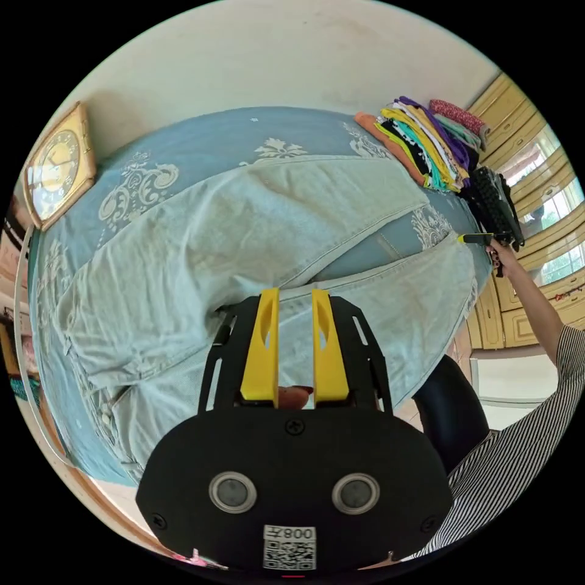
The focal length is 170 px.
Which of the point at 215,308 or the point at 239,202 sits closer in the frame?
the point at 215,308

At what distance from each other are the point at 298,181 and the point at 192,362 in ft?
1.118

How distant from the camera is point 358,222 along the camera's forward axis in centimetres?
29.5

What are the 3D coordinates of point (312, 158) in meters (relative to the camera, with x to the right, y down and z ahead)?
(0.039, -0.316, 0.314)

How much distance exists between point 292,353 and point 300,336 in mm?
25

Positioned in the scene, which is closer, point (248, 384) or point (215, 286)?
point (248, 384)

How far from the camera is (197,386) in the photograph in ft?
0.562

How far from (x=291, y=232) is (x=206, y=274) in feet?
0.469

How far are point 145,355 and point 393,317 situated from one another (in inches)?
15.20

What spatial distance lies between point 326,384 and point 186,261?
7.97 inches

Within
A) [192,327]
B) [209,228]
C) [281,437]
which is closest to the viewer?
[281,437]

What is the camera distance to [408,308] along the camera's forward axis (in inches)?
10.83

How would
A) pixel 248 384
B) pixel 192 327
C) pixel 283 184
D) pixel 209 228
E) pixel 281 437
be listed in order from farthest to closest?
1. pixel 283 184
2. pixel 209 228
3. pixel 192 327
4. pixel 248 384
5. pixel 281 437

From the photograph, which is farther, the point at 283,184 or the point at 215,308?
the point at 283,184

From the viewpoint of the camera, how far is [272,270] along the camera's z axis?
226 millimetres

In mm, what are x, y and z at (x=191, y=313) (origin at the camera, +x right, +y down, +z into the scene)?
(-114, 17, 168)

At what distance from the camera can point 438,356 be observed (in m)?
0.265

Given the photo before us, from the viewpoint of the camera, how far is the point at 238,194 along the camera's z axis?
23.3 cm

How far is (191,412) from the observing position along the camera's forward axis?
0.163 metres

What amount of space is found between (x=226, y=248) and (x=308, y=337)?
16.3 cm

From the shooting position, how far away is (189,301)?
0.169 metres

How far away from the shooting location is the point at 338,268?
267mm

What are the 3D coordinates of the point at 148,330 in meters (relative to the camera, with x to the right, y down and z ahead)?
(-0.195, 0.044, 0.177)
